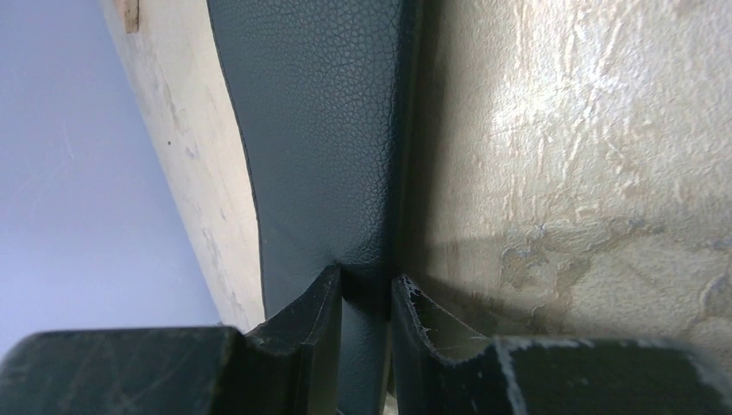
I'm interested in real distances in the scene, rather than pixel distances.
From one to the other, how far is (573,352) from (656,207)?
0.060 meters

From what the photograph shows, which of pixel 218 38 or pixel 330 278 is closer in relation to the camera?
pixel 330 278

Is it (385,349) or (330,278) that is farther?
(385,349)

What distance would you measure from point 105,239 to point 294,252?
624 millimetres

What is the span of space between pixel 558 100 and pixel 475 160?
2.9 cm

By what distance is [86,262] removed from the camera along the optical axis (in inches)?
24.45

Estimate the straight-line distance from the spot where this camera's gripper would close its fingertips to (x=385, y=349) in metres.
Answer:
0.033

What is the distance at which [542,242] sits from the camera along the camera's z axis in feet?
0.326

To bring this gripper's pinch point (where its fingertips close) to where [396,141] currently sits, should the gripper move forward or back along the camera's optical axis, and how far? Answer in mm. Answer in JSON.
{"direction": "back", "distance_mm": 28}

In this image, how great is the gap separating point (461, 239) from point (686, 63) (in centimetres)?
7.3

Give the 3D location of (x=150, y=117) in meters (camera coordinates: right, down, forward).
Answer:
(-0.345, -0.148, 0.576)

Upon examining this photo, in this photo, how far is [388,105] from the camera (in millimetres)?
115

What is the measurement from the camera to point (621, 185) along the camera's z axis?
0.079m

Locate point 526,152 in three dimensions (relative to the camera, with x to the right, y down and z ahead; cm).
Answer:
(3.9, -1.5, 9.5)

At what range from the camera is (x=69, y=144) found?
2.048 ft

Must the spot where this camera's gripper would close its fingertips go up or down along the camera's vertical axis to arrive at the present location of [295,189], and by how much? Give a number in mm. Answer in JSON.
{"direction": "up", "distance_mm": 36}

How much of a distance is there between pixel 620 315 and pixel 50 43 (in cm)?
86.4

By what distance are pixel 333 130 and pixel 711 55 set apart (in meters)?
0.100

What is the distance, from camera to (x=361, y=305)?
0.153 meters

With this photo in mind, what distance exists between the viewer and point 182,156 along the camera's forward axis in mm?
468

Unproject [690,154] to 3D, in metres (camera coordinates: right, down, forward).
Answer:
(0.059, -0.011, 0.068)

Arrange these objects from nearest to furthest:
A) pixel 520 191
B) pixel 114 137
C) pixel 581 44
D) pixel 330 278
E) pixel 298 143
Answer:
pixel 581 44 < pixel 520 191 < pixel 330 278 < pixel 298 143 < pixel 114 137

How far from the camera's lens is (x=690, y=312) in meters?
0.076

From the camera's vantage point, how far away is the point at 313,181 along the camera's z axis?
5.91 inches

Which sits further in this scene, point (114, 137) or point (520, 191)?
point (114, 137)

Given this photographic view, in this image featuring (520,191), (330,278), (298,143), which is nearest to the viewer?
(520,191)

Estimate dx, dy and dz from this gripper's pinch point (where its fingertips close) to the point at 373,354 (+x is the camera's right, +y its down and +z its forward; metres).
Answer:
(0.002, 0.034, 0.011)
